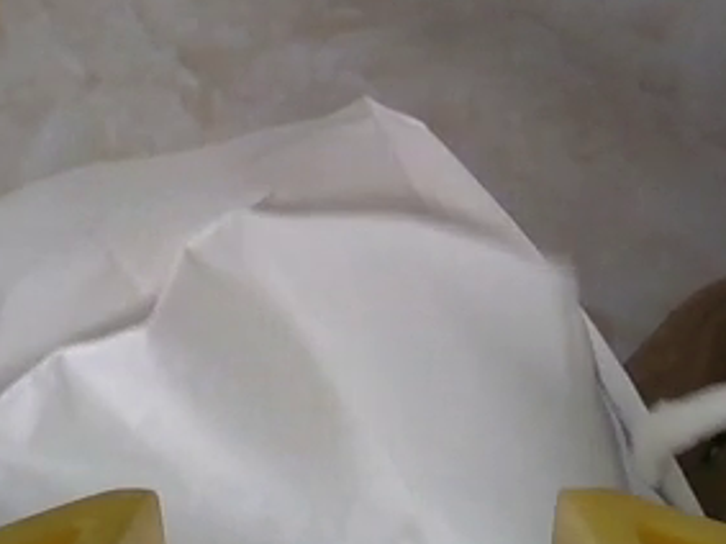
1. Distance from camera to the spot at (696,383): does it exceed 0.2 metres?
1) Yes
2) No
1
